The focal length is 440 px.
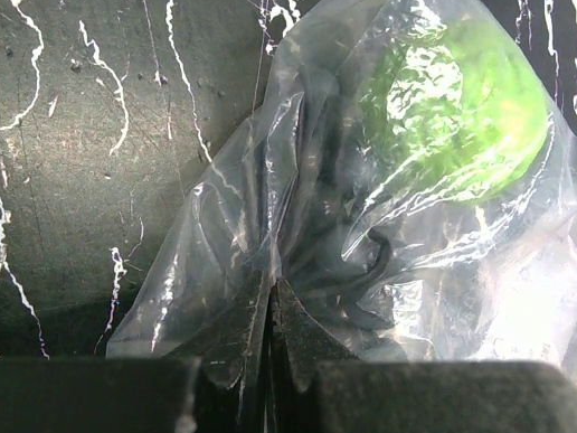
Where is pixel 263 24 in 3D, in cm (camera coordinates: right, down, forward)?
(-1.0, -7.5, 17.2)

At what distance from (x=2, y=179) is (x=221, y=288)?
0.242 feet

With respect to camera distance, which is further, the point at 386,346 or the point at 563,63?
the point at 563,63

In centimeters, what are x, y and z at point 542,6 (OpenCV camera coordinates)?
(17.6, -14.6, 31.0)

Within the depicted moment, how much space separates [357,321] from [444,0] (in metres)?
0.12

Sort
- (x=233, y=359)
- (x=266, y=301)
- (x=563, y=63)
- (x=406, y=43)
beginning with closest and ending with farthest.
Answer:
1. (x=233, y=359)
2. (x=266, y=301)
3. (x=406, y=43)
4. (x=563, y=63)

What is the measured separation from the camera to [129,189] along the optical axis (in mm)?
143

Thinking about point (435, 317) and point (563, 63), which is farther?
point (563, 63)

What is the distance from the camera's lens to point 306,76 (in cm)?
16.3

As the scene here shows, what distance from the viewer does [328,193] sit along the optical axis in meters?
0.16

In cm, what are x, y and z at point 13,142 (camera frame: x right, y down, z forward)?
(-7.8, -2.1, 12.2)

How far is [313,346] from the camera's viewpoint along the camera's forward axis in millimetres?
85

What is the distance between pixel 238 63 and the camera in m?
0.17

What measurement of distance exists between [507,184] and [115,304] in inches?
5.84

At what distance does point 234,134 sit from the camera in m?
0.17

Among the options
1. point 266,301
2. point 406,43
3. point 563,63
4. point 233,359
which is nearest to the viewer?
point 233,359

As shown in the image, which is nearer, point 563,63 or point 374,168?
point 374,168

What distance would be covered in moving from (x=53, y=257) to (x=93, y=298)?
1.8cm

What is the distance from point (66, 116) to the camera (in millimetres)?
130

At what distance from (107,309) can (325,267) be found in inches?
2.97

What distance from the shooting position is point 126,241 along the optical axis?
143mm

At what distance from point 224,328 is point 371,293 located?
3.08 inches

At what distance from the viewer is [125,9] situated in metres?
0.14
